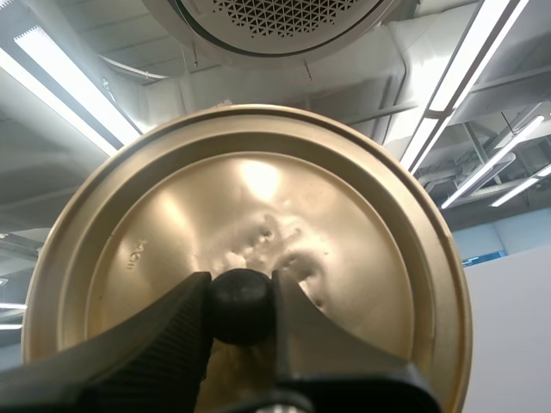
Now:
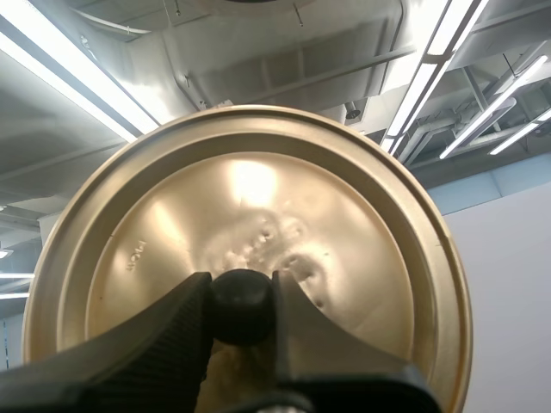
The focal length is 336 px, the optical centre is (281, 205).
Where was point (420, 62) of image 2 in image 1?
[422, 116]
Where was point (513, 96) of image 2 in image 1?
[512, 151]
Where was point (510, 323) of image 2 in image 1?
[516, 389]
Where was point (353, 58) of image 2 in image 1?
[358, 110]
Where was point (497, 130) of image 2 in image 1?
[497, 183]
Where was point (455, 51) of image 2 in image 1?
[455, 108]
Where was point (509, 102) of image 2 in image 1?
[508, 157]
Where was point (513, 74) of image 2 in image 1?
[511, 131]
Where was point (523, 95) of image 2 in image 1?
[521, 151]
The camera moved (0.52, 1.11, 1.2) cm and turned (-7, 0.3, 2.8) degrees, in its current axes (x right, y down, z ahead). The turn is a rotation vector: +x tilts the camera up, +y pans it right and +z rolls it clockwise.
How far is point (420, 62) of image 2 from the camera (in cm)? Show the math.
Same point in image 1: (422, 116)
Lens distortion: small
With the camera's turn undone = (422, 116) rotated by (7, -0.3, -2.8) degrees = (420, 63)
Shift in y = 63 - 62 = 1 px, too small to triangulate
Estimated depth: about 217.7 cm
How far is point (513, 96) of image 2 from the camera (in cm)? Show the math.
Same point in image 1: (512, 151)
Lens distortion: small
With the camera's turn undone = (512, 151) rotated by (7, -0.3, -2.8) degrees = (512, 96)
Shift in x = 512 - 513 = -1 px, too small to triangulate
Estimated depth: about 480.2 cm
